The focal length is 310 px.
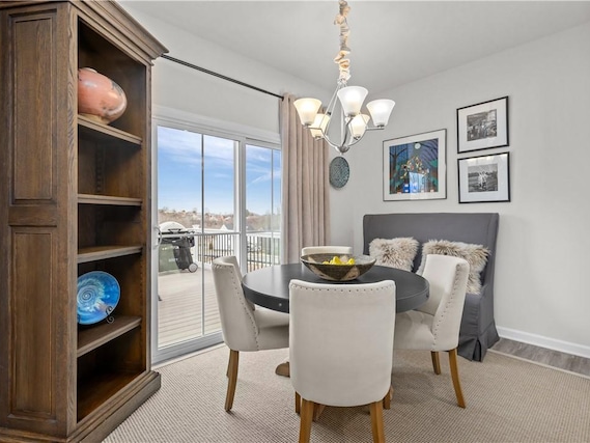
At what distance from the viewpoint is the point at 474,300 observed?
262cm

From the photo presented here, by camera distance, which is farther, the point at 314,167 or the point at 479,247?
the point at 314,167

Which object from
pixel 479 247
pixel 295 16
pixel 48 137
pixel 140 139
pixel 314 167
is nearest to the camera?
pixel 48 137

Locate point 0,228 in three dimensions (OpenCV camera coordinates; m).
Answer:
(-1.45, 0.04, 1.56)

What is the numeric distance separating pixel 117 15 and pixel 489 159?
3272 millimetres

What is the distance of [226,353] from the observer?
9.14 ft

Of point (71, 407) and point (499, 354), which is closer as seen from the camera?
point (71, 407)

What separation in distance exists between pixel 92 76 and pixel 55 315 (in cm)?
125

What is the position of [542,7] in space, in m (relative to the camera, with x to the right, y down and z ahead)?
(1.91, -1.64, 2.40)

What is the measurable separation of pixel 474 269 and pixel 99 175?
313cm

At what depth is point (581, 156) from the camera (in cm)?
262

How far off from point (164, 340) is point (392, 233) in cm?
264

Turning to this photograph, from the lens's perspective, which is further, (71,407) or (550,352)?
(550,352)

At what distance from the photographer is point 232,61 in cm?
304

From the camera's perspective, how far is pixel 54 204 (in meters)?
1.52

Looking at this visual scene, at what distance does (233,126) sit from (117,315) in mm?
1901

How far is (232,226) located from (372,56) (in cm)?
219

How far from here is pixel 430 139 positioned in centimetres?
356

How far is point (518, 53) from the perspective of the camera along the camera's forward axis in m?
2.95

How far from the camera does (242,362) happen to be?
258 centimetres

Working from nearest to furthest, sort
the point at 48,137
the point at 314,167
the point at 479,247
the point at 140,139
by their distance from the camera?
1. the point at 48,137
2. the point at 140,139
3. the point at 479,247
4. the point at 314,167

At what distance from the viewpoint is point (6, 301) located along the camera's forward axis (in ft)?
5.09

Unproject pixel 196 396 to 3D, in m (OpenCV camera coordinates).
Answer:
(-0.65, 1.16, 2.09)
